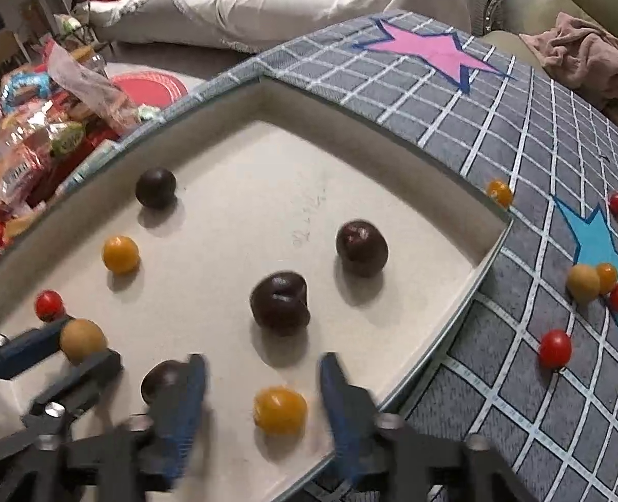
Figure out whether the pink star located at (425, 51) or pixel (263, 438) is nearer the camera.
pixel (263, 438)
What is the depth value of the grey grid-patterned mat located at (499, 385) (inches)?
5.3
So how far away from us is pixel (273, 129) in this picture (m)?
0.229
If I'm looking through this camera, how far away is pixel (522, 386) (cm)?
13.2
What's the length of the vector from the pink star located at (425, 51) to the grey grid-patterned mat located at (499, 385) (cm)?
39.2
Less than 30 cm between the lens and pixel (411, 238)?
Yes
